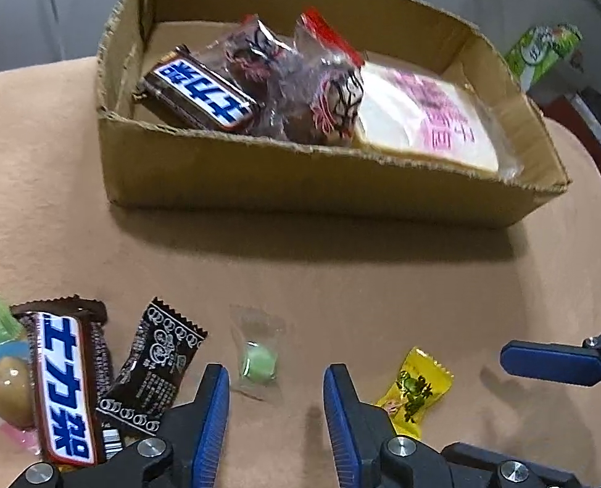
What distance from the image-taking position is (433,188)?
0.17 metres

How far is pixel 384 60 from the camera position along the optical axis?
0.901ft

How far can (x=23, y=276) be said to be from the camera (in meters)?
0.13

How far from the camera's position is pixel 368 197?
171 millimetres

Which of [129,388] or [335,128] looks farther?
[335,128]

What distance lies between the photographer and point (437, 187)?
0.16 m

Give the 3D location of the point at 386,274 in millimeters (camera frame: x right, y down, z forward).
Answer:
(44, 15, 192)

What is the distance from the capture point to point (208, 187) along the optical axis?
14.9cm

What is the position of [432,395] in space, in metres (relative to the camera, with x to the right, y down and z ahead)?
(0.063, 0.070, 0.162)

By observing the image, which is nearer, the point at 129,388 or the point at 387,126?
the point at 129,388

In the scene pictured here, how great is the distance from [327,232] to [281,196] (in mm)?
38

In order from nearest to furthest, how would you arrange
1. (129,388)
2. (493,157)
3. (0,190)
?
(129,388)
(0,190)
(493,157)

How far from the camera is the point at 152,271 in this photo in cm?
15.3

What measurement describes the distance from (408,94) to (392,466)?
0.20 m

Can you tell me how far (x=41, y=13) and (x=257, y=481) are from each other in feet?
2.31

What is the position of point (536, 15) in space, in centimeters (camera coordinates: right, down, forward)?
(55.1, -54.0, 63.4)

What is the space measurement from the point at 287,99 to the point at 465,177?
0.09 m

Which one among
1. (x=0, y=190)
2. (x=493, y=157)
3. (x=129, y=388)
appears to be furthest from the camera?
(x=493, y=157)

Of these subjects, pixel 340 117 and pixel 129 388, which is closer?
pixel 129 388

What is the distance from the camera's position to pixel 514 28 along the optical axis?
67.7 cm

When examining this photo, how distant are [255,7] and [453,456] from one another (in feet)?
0.92

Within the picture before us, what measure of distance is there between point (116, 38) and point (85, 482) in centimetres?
16.3

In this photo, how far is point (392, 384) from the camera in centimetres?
16.5
